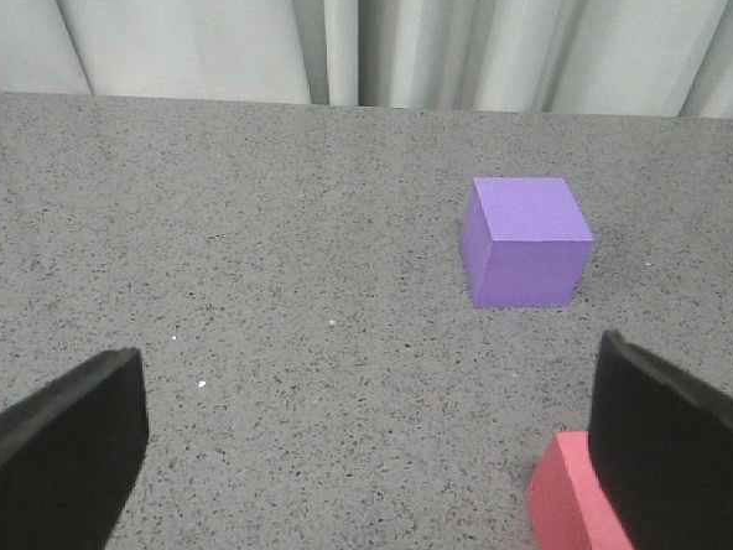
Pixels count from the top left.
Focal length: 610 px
**Question:** Give the depth of the spot at (x=193, y=65) relative to the camera. [mm] Tell me briefly.
**Answer:** Its depth is about 532 mm.

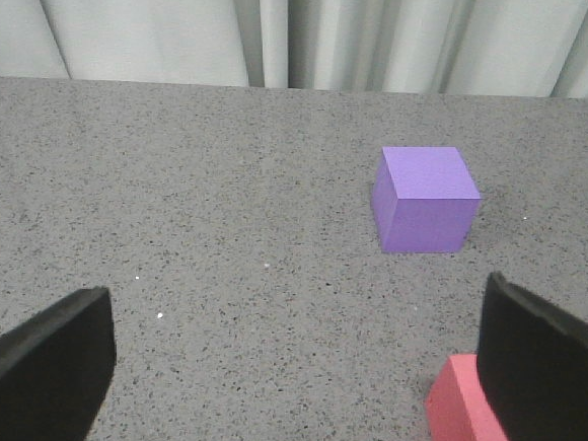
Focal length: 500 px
**Question:** Give the depth of the spot at (x=414, y=120) relative to the camera. [mm] Tell me briefly.
**Answer:** Its depth is about 530 mm.

